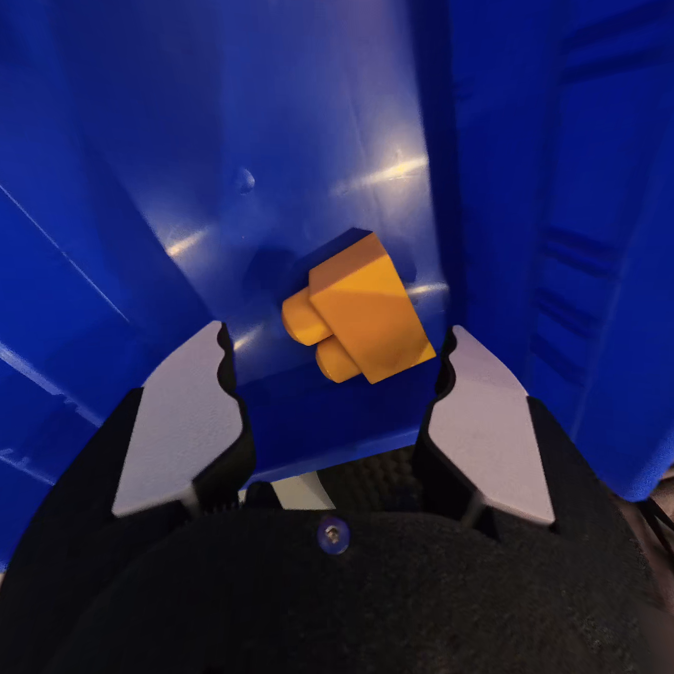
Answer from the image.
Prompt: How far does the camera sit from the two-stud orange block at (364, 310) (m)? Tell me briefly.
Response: It's about 0.119 metres away.

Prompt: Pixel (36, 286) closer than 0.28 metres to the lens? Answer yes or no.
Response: yes

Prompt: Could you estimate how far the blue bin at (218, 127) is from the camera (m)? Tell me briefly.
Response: About 0.111 metres.

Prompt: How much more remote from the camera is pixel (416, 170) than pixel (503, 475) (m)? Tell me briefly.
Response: Looks like 0.061 metres.

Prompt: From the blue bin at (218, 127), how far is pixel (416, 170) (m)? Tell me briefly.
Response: Somewhere around 0.083 metres.

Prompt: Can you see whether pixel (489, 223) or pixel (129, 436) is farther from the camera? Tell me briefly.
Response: It's pixel (489, 223).

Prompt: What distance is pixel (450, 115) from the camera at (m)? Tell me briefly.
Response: The depth is 0.113 metres.

